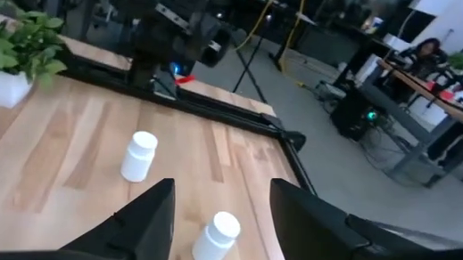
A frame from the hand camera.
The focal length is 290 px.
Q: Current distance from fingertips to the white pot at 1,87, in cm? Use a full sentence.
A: The separation between the fingertips and the white pot at 1,87 measures 44.7 centimetres.
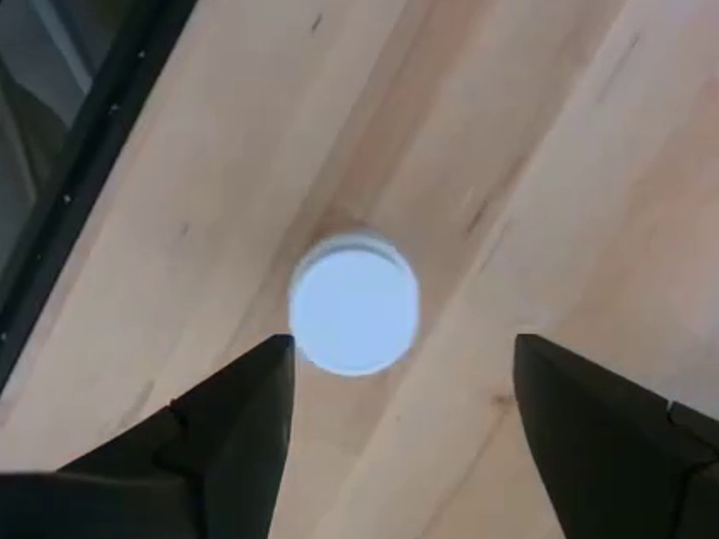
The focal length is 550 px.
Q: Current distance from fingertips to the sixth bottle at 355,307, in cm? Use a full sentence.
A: The separation between the fingertips and the sixth bottle at 355,307 measures 4.2 centimetres.
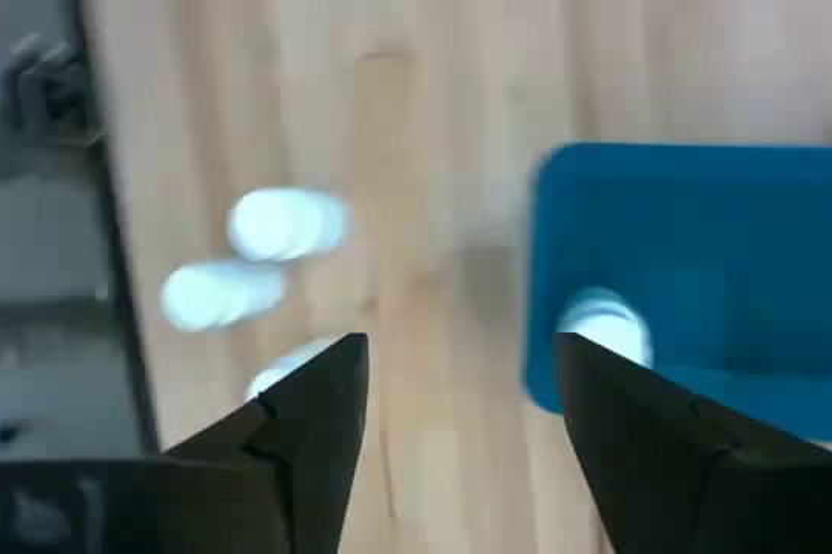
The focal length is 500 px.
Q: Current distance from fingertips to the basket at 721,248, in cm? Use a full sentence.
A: The separation between the fingertips and the basket at 721,248 measures 22.4 centimetres.
